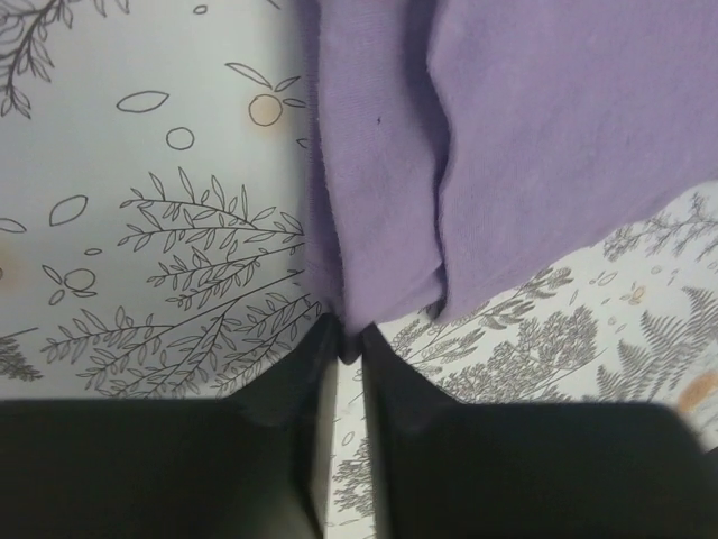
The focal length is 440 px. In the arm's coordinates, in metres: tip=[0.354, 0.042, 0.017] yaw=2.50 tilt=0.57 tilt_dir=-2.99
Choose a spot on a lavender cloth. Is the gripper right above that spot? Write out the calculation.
Lavender cloth: pixel (572, 118)
Where the gripper would land: (346, 326)
Gap right in the image ~ 0.072 m
Gap up in the image ~ 0.066 m
Image right, in the arm's axes = (cos(yaw), sin(yaw)) = (cos(2.50), sin(2.50)) = (-0.801, 0.598)
Image up, in the arm's axes = (-sin(yaw), cos(yaw)) = (-0.598, -0.801)
Move = gap right * image right + gap up * image up = 0.072 * (-0.801, 0.598) + 0.066 * (-0.598, -0.801) = (-0.097, -0.010) m
Goal = tip + move = (0.354, 0.042) + (-0.097, -0.010) = (0.257, 0.032) m
Distance to move = sqrt((-0.097)**2 + (-0.010)**2) = 0.098 m
Lined up (within 0.02 m)? 0.098 >= 0.02, so no
